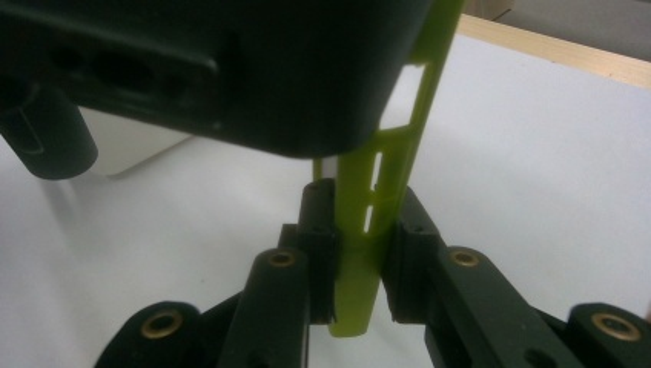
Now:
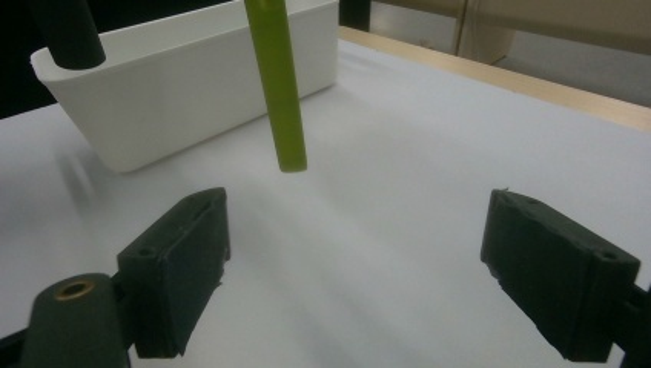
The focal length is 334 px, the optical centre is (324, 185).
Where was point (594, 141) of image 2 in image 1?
out of view
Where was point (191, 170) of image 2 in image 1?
[189, 171]
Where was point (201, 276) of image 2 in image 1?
on the gripper
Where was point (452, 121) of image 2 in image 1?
[485, 103]
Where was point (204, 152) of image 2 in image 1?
[203, 147]
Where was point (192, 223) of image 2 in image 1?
on the gripper
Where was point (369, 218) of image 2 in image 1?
hidden
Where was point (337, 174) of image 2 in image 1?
hidden
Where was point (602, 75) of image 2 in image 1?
[612, 29]
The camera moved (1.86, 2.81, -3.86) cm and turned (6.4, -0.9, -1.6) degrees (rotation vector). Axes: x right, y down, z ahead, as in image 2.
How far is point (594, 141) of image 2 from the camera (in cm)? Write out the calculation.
Match in image 1: out of view, so can't triangulate
Depth ~ 29.0 cm
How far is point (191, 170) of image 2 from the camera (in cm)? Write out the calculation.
Match in image 1: (189, 171)
Lens distortion: small
Corrected for the turn = (189, 171) rotated by (-6.4, 0.9, 1.6) degrees = (195, 205)
Disparity in y = 205 - 170 = 35 px
Pixels from centre = 205 - 185 = 20 px
Depth = (focal length * move down - pixels from centre * move ahead) / disparity = (334 * 2.81 - 20 * (-3.86)) / 35 = (938.54 - (-77.2)) / 35 = 1015.74 / 35 = 29.0 cm
